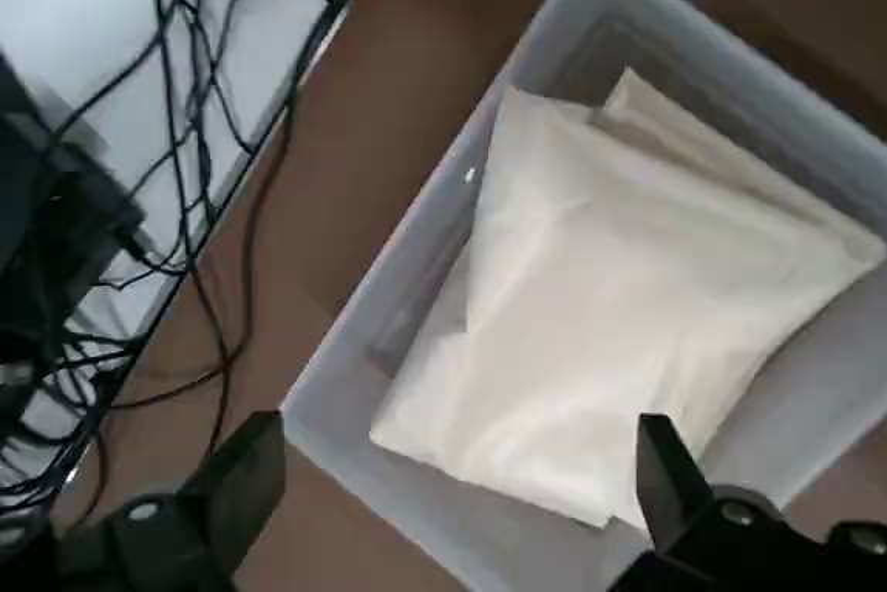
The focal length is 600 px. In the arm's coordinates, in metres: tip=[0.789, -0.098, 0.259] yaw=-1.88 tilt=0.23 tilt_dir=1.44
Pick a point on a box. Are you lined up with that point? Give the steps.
Box: pixel (609, 19)
Going straight down, the gripper lands at: (562, 268)
Gap right in the image ≈ 0.018 m
Gap up in the image ≈ 0.141 m
Image right, in the arm's axes = (cos(yaw), sin(yaw)) = (cos(-1.88), sin(-1.88)) = (-0.304, -0.953)
Image up, in the arm's axes = (-sin(yaw), cos(yaw)) = (0.953, -0.304)
Move = gap right * image right + gap up * image up = 0.018 * (-0.304, -0.953) + 0.141 * (0.953, -0.304) = (0.129, -0.060) m
New position = tip + move = (0.789, -0.098) + (0.129, -0.060) = (0.918, -0.158) m
Distance to move = sqrt(0.129^2 + (-0.060)^2) = 0.142 m
Lined up (within 0.02 m)? 0.142 >= 0.02, so no
